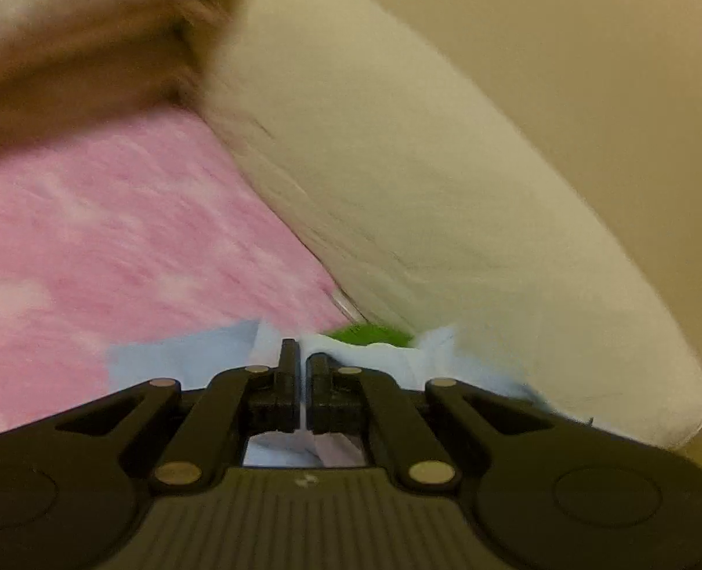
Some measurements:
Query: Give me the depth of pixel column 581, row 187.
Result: approx. 52.6 centimetres
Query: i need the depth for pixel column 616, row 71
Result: approx. 43.8 centimetres
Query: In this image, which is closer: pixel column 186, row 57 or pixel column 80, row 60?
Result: pixel column 80, row 60
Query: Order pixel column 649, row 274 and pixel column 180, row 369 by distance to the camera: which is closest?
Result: pixel column 180, row 369
